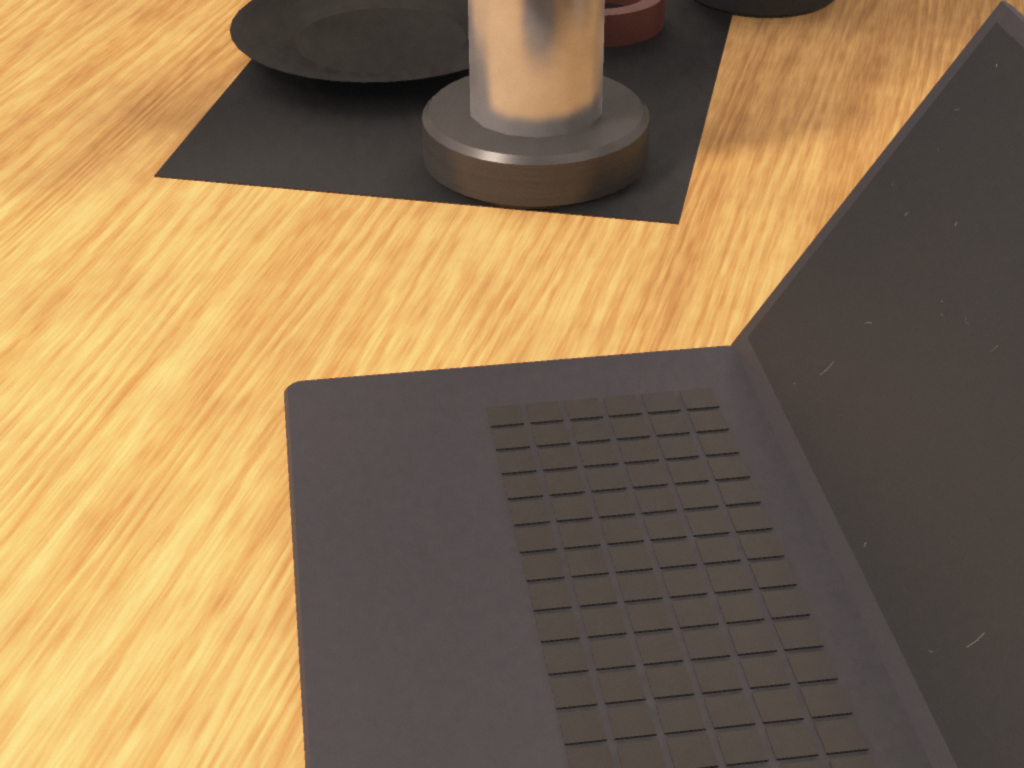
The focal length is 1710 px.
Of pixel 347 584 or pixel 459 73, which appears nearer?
pixel 347 584

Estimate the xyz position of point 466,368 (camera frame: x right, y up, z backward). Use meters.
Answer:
(-0.023, 0.008, -0.852)

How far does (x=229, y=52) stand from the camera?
1222 millimetres

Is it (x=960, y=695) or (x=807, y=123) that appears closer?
(x=960, y=695)

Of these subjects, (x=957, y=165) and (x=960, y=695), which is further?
(x=957, y=165)

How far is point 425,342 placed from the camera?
89.6cm

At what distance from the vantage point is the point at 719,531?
74.1 cm

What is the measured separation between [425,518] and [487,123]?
0.351 m

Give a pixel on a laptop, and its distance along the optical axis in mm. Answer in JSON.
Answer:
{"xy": [704, 509], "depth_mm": 756}

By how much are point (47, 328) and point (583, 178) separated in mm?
319

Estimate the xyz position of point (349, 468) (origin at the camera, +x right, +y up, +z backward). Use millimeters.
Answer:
(-74, -39, -783)

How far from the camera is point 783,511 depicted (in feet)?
2.475

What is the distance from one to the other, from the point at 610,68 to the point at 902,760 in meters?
0.671

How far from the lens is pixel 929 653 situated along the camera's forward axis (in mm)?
652

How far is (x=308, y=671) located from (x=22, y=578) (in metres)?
0.150

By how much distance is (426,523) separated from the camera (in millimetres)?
749

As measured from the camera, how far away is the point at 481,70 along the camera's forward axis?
3.321 ft

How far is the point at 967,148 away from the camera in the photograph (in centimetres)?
76.3
